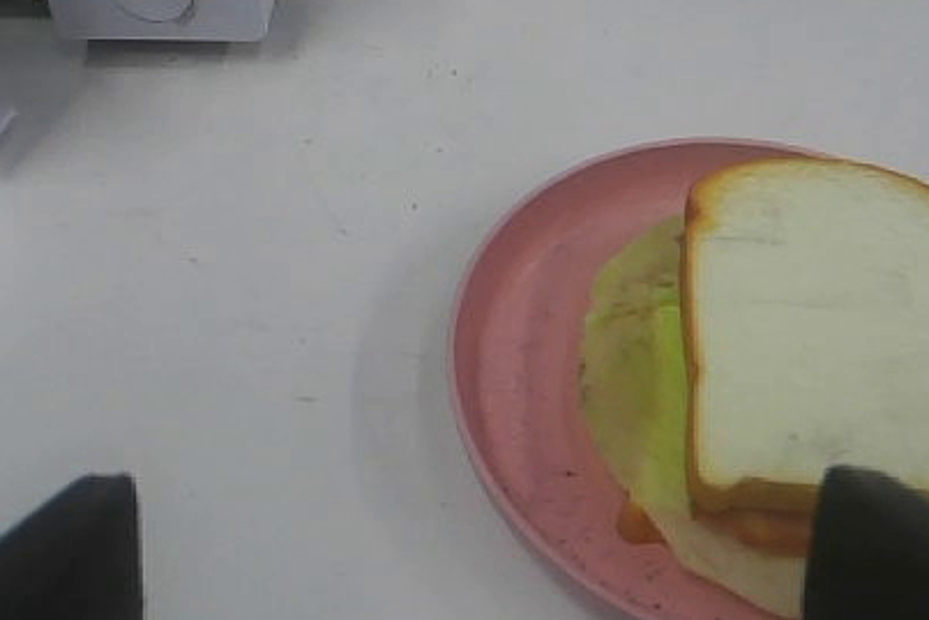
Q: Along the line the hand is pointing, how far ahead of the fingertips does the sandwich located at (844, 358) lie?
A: 227 mm.
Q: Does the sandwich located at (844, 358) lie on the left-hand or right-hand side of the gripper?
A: Right.
